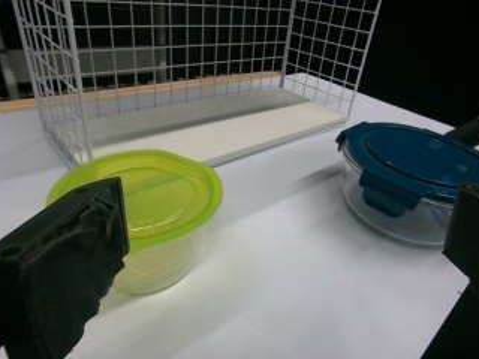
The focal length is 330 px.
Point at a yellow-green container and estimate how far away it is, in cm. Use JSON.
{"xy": [141, 202], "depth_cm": 20.3}
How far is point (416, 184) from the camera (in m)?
0.254
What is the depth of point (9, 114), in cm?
41.8
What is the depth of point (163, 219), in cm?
19.3
